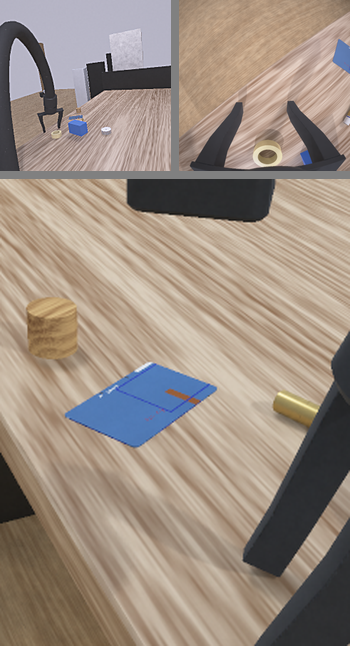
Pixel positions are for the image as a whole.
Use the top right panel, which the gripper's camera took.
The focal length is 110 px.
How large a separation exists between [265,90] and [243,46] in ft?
2.570

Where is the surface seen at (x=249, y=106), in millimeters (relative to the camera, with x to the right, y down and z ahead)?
(-24, 33, 178)

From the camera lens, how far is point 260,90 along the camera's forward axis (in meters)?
0.178

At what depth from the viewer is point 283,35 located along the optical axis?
86.9 centimetres

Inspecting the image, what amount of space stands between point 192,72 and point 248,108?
946 millimetres

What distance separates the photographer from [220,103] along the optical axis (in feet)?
2.873

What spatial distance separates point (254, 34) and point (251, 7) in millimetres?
309

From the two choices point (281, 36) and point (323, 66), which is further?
point (281, 36)

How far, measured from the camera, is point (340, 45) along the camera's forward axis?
176mm

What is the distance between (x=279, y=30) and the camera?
869 mm

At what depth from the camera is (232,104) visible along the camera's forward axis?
179mm

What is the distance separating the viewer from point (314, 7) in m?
0.864

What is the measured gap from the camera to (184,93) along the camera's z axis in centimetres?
87.8

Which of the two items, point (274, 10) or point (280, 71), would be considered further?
point (274, 10)

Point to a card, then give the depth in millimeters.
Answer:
(349, 60), 176 millimeters

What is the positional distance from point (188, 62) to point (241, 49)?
0.528 metres

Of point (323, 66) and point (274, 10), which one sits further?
point (274, 10)

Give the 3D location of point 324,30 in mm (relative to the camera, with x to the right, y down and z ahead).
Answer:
(114, -103, 177)
